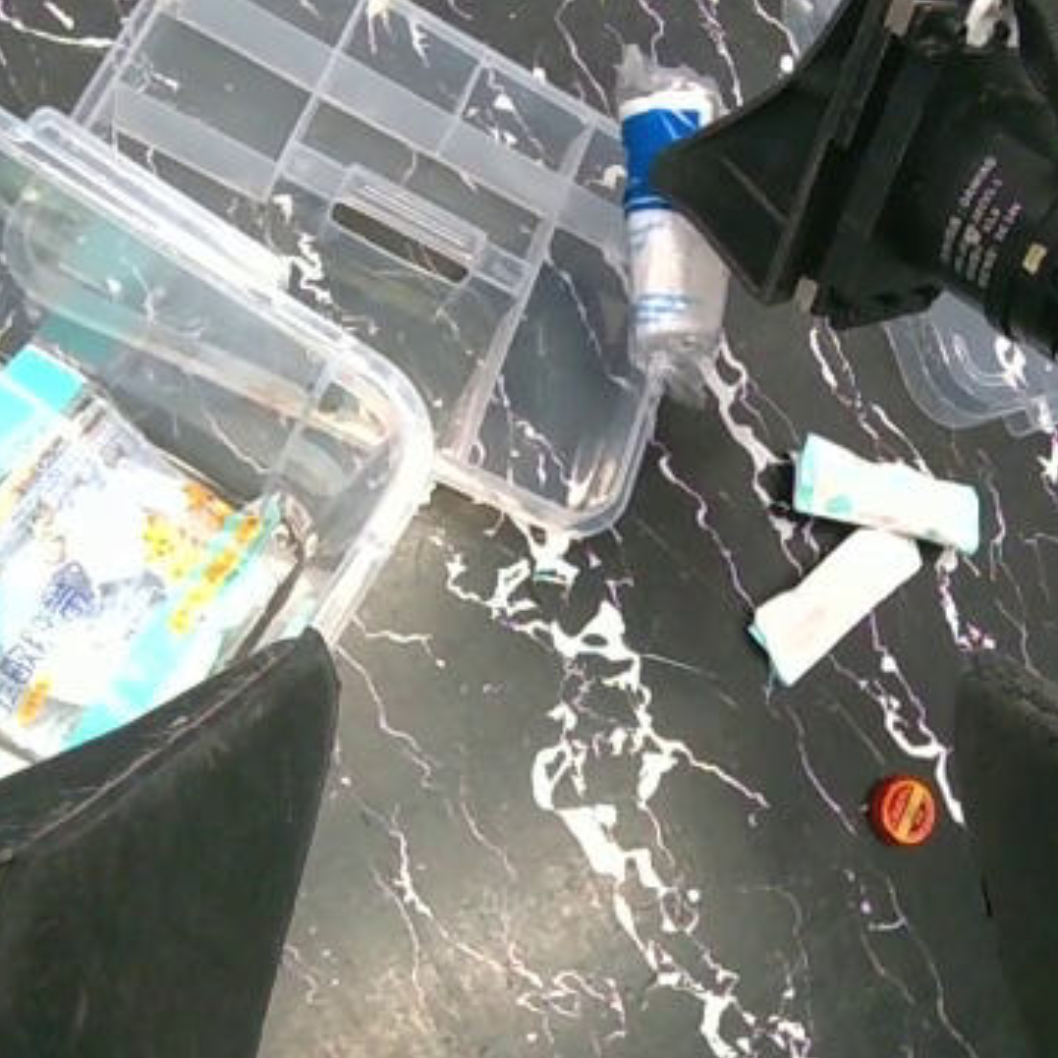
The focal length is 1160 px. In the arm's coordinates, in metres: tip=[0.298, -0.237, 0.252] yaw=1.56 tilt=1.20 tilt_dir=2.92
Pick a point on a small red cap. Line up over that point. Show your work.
Small red cap: at (903, 811)
Going straight down, the gripper lands at: (290, 771)
Gap right in the image ≈ 0.225 m
Gap up in the image ≈ -0.008 m
Image right, in the arm's axes = (cos(yaw), sin(yaw)) = (cos(1.56), sin(1.56)) = (0.011, 1.000)
Image up, in the arm's axes = (-sin(yaw), cos(yaw)) = (-1.000, 0.011)
Move = gap right × image right + gap up × image up = 0.225 × (0.011, 1.000) + (-0.008) × (-1.000, 0.011) = (0.010, 0.225) m
New position = tip + move = (0.298, -0.237) + (0.010, 0.225) = (0.308, -0.012) m
Length of the move = √(0.010² + 0.225²) = 0.225 m
Lined up already (within 0.02 m)? 0.225 ≥ 0.02, so no
